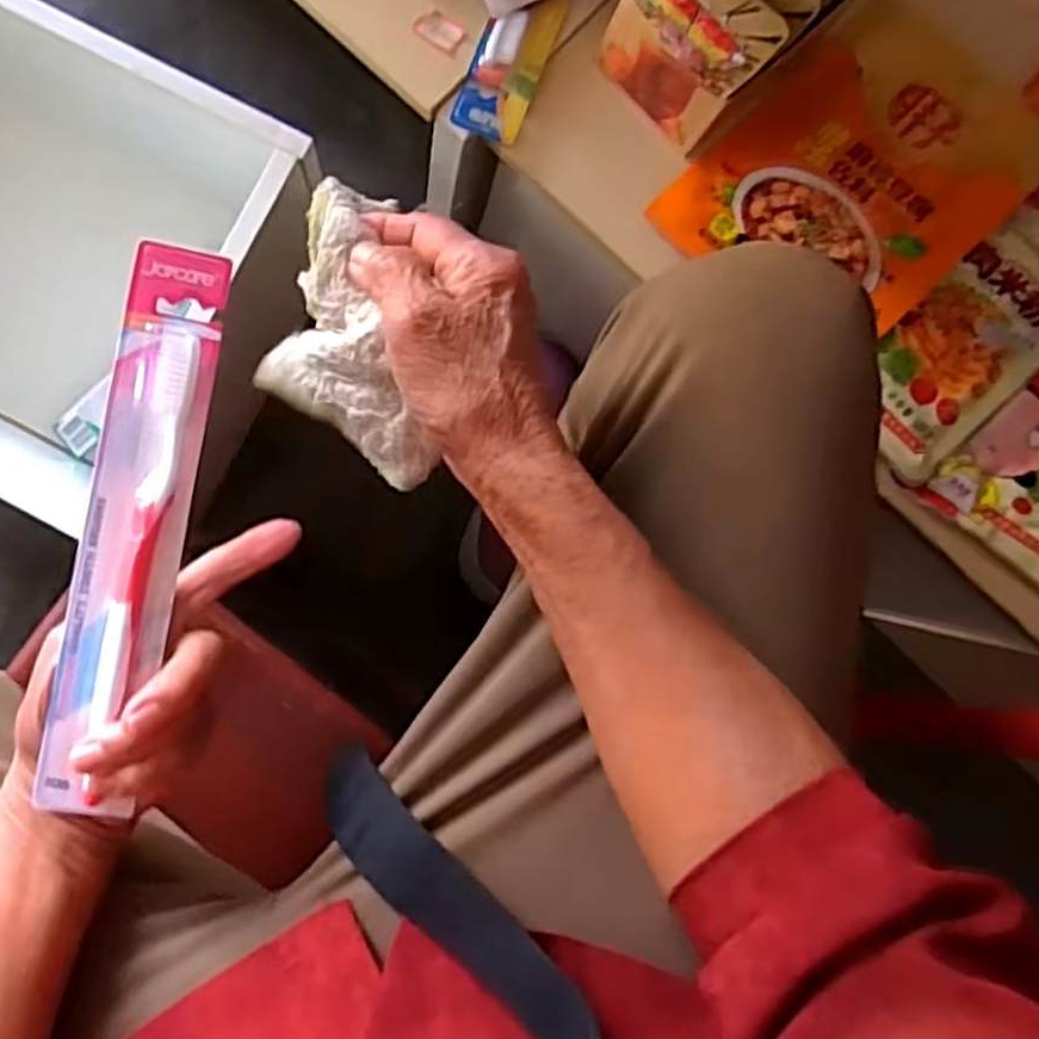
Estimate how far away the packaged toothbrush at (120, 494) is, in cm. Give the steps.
Opposite edges: (185, 247), (80, 816)
True span across the view ≈ 24.0 cm
Span in the image = √((185 - 80)² + (816 - 247)²) = 579 px
Focal length ≈ 900 px
Distance = focal length · true span / span in the image = 900 · 24.0 / 579 = 37.3 cm
